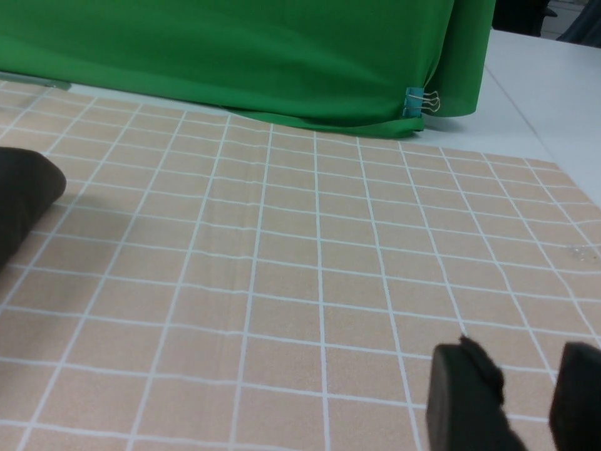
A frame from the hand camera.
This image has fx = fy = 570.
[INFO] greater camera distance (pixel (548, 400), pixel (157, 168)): pixel (157, 168)
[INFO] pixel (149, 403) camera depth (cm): 29
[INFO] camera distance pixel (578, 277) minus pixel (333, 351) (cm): 11
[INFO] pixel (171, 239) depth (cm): 42
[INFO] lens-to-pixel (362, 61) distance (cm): 63
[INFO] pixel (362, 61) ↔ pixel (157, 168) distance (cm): 26
